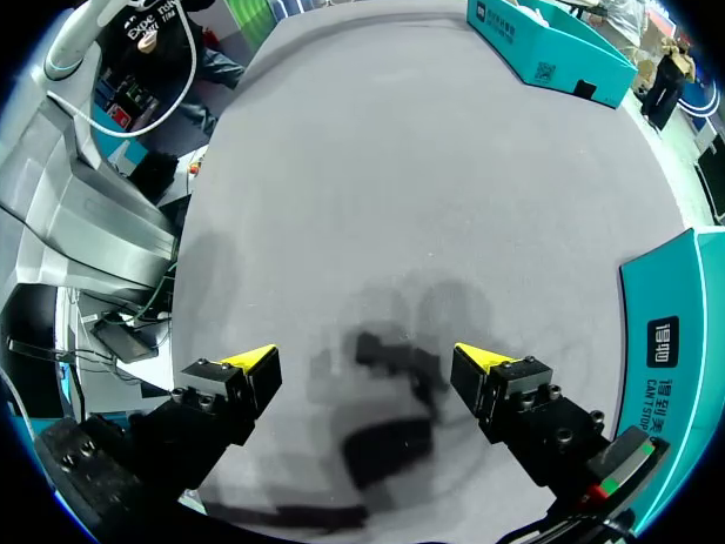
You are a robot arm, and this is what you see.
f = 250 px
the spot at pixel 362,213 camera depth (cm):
27.0
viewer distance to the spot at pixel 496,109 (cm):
27.8
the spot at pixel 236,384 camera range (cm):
7.2
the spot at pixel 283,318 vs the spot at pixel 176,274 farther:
spot at pixel 176,274
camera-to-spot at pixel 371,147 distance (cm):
29.1
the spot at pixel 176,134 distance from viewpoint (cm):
155.8
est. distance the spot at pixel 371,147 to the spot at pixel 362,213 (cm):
9.8
